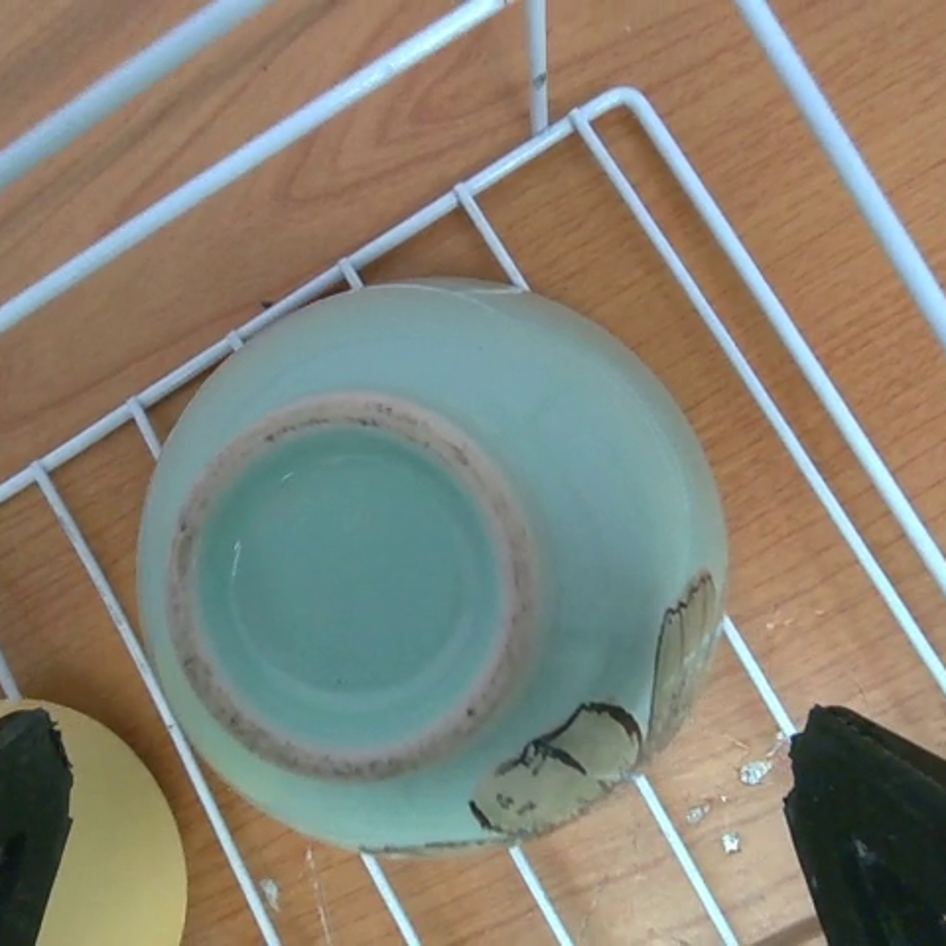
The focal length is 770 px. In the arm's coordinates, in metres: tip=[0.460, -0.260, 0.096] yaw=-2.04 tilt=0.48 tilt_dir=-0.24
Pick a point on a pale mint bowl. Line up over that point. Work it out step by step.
Pale mint bowl: pixel (434, 533)
Going straight down, the gripper lands at: (431, 738)
Gap right in the image ~ 0.000 m
Gap up in the image ~ 0.027 m
Image right, in the arm's axes = (cos(yaw), sin(yaw)) = (cos(-2.04), sin(-2.04)) = (-0.452, -0.892)
Image up, in the arm's axes = (-sin(yaw), cos(yaw)) = (0.892, -0.452)
Move = gap right * image right + gap up * image up = 0.000 * (-0.452, -0.892) + 0.027 * (0.892, -0.452) = (0.024, -0.012) m
Goal = tip + move = (0.460, -0.260) + (0.024, -0.012) = (0.484, -0.272) m
Length of the move = sqrt(0.024**2 + (-0.012)**2) = 0.027 m
Lined up before moving (within 0.02 m)? 0.027 >= 0.02, so no
